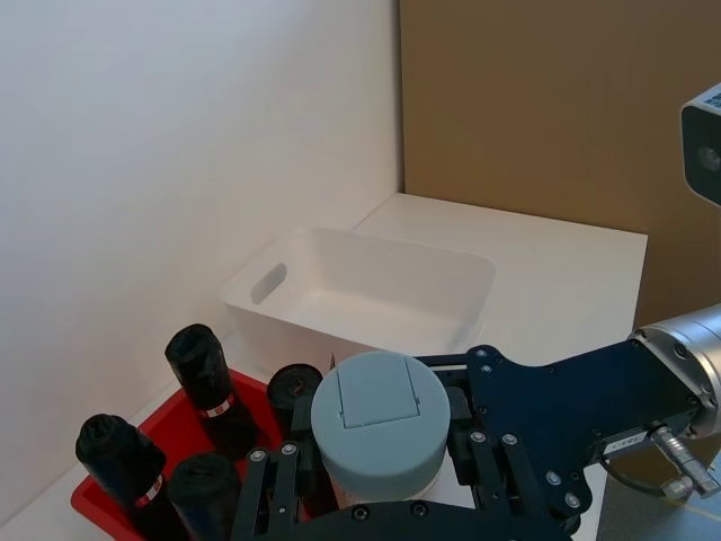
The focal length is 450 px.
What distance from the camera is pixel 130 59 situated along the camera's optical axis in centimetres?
43.7

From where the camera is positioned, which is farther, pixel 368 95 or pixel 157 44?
pixel 368 95

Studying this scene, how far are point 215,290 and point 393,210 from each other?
44.1 cm

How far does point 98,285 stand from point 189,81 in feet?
0.81

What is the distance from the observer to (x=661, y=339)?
0.22 m

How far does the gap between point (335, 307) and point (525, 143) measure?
46.5 cm

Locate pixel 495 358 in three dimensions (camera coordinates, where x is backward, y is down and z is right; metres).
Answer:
(-0.226, 0.048, 0.068)

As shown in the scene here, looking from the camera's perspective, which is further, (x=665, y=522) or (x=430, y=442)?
(x=665, y=522)

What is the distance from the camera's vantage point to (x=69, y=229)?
1.386ft

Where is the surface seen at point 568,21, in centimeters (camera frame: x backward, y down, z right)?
(-68.8, -37.9, 32.2)

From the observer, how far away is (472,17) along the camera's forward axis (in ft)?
2.48

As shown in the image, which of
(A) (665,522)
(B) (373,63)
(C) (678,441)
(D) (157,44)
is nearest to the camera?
(C) (678,441)

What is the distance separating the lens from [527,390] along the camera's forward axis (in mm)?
210

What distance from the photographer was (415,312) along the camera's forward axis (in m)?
0.64

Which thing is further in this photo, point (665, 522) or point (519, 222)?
point (665, 522)

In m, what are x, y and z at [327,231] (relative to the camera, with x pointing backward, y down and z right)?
(-0.640, -0.047, -0.051)

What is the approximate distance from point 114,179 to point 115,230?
0.05m

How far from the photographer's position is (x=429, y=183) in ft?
3.10

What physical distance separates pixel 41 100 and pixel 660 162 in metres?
0.83

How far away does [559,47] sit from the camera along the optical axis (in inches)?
27.98

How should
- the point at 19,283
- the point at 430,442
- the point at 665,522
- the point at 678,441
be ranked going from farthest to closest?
the point at 665,522 → the point at 19,283 → the point at 678,441 → the point at 430,442

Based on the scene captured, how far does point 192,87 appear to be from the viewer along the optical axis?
1.650ft

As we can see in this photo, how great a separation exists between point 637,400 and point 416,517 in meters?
0.13
